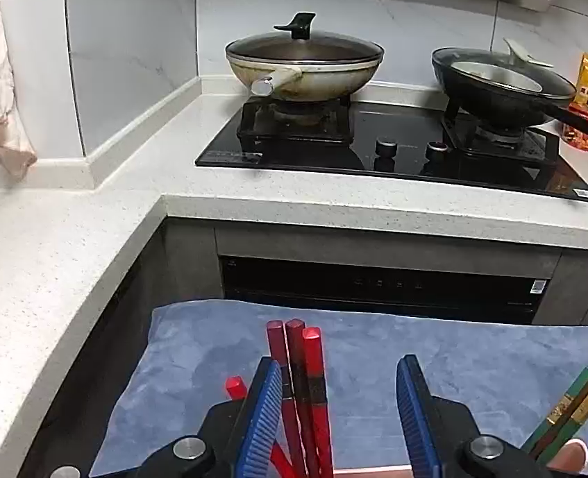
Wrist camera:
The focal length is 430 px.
Prompt: Locate a lidded wok and estimate the distance from the camera (centimeters).
Response: <303, 64>, 71 centimetres

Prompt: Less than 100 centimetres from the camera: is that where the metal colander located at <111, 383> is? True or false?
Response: I'd need a view that shows the metal colander, and this one doesn't.

Prompt: depth from camera for the blue towel located at <475, 354>
Reply in plain English.
Response: 46 centimetres.

